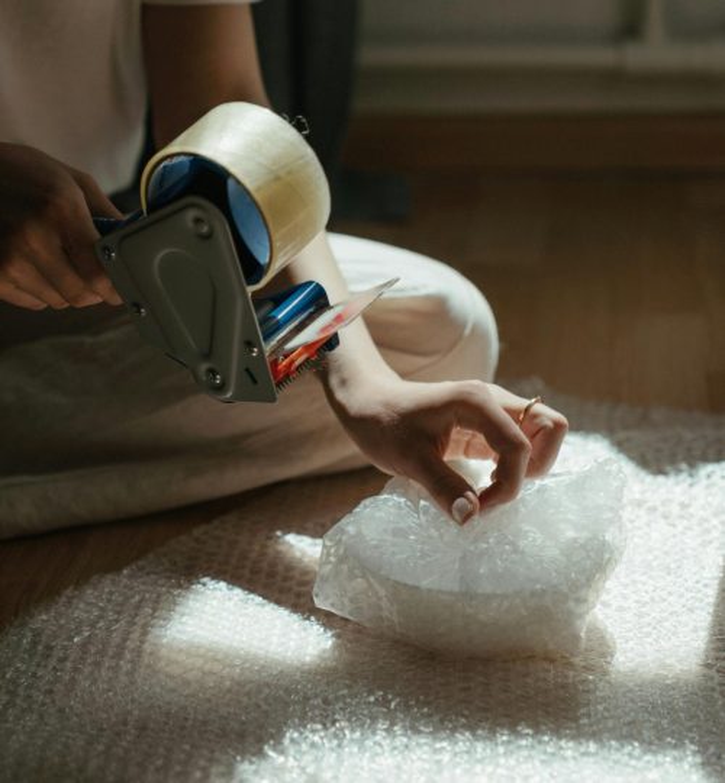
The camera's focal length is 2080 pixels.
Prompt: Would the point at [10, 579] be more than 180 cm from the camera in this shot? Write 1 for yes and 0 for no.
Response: 0

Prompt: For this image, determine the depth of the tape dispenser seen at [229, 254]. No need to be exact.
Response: 104 cm

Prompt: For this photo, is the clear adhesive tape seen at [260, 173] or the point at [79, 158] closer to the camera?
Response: the clear adhesive tape seen at [260, 173]

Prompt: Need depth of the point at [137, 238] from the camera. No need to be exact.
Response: 105 cm

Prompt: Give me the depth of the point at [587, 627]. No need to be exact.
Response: 123 cm

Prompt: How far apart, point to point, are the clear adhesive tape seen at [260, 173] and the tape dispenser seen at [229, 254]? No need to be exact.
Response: 4 cm

